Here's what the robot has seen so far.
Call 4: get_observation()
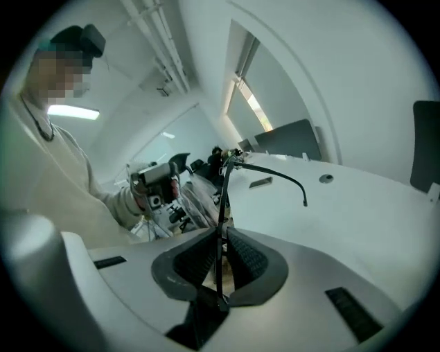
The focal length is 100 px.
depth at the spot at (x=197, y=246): 73 mm
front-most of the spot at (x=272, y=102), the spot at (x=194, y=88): The spot at (x=272, y=102)
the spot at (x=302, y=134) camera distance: 464 mm
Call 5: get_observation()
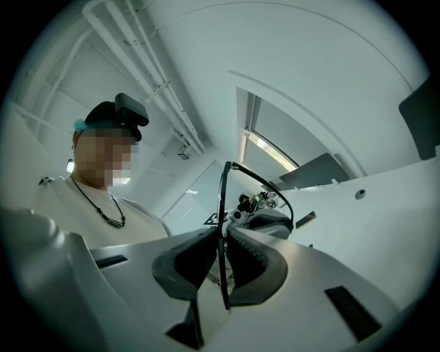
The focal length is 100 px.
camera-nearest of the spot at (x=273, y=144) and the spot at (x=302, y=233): The spot at (x=302, y=233)
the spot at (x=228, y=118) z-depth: 1178 mm
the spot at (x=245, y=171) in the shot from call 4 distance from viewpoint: 1097 mm
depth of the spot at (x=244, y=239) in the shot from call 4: 80 mm
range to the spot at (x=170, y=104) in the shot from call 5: 1307 mm
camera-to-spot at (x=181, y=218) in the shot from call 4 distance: 2335 mm
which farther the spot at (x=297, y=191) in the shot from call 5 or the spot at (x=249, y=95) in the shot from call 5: The spot at (x=297, y=191) in the shot from call 5
